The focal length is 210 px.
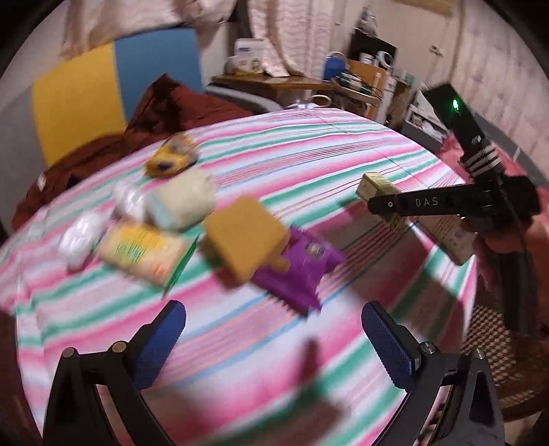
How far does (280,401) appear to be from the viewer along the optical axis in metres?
0.11

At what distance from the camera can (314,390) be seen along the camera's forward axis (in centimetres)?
11.7

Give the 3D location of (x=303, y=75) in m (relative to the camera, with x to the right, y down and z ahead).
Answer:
(0.197, -1.052, 1.034)

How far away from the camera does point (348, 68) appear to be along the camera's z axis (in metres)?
1.45

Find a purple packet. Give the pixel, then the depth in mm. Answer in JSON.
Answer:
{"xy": [302, 271], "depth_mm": 150}

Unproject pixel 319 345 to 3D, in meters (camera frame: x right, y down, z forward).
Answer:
(0.035, 0.078, 0.139)

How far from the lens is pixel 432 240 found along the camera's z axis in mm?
219

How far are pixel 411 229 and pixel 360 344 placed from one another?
0.17 metres

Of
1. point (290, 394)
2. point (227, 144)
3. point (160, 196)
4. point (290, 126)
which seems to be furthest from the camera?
point (290, 126)

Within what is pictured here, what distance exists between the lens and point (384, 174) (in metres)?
0.32

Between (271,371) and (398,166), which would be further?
(398,166)

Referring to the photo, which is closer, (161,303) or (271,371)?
(271,371)

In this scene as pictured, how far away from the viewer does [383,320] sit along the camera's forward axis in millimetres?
85

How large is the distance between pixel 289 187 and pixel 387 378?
23.6 centimetres

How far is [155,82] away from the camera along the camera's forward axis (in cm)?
45.8

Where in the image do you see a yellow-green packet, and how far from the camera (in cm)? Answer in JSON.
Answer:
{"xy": [144, 252], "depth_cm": 15.8}

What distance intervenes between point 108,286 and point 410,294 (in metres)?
0.29

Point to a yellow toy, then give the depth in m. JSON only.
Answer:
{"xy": [170, 159], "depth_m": 0.242}

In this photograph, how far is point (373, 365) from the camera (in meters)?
0.13

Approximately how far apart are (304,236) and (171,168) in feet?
0.67

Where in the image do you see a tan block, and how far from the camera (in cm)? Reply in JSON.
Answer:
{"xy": [245, 238], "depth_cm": 16.3}
